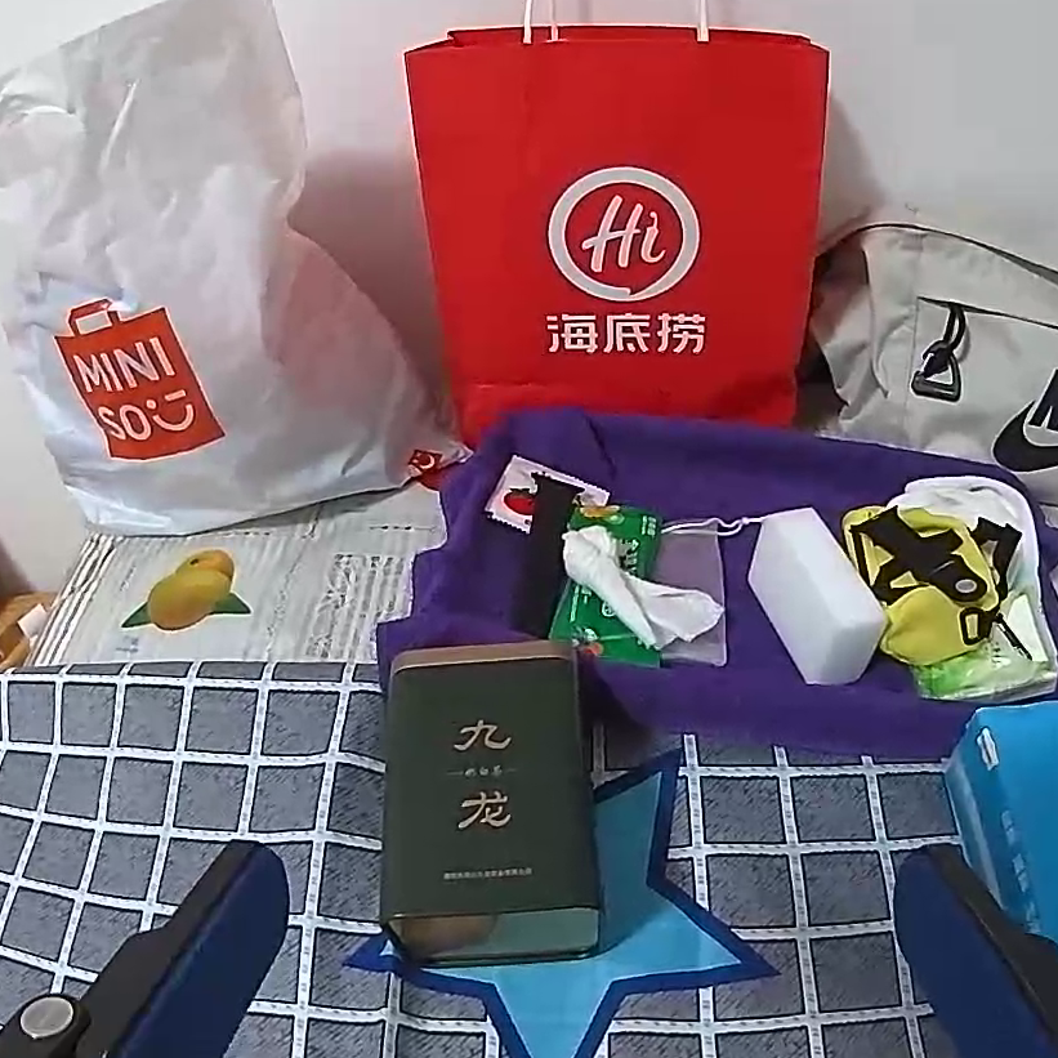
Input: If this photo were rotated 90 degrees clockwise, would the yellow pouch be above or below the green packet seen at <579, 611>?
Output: Below
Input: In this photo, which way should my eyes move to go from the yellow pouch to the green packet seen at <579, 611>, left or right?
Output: Left
